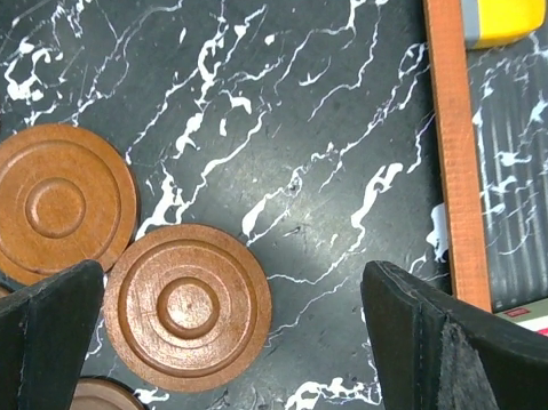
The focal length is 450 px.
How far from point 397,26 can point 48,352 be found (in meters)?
0.294

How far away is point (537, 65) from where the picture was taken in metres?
0.313

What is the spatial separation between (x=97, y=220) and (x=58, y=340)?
192 millimetres

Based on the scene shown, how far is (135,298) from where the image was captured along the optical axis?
0.944 ft

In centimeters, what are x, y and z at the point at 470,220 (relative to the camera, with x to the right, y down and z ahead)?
(12.1, 1.0, 28.2)

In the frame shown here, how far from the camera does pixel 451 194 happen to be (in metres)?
0.283

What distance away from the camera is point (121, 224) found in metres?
0.289

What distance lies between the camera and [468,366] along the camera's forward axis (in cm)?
8.1

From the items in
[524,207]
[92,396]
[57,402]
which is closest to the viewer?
[57,402]

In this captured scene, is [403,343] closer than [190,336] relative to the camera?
Yes

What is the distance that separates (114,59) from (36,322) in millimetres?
248

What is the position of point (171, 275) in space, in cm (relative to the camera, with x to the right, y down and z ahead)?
(-6.7, 4.6, 29.0)

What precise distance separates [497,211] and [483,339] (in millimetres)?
253

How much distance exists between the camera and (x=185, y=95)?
12.00 inches

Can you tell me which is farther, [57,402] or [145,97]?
[145,97]

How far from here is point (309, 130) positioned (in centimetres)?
30.6

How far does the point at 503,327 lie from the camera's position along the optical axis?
89 mm

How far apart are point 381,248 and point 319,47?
142mm

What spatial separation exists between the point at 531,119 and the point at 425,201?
0.092m

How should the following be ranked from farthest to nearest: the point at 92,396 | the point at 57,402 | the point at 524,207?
the point at 524,207
the point at 92,396
the point at 57,402

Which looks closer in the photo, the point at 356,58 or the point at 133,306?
the point at 133,306

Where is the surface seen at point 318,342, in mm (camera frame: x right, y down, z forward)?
(30, 92, 300)

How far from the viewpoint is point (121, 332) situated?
28.5 centimetres
